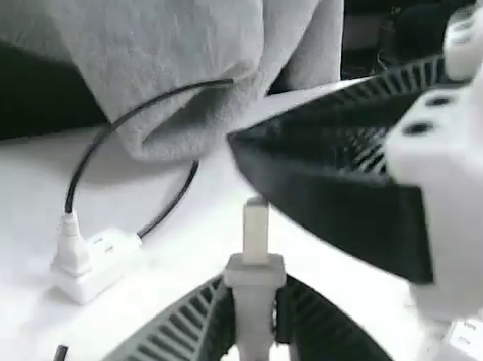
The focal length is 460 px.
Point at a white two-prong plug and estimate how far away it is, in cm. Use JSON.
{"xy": [85, 265], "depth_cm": 27.1}
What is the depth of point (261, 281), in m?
0.117
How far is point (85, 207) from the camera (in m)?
0.361
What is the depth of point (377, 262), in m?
0.090
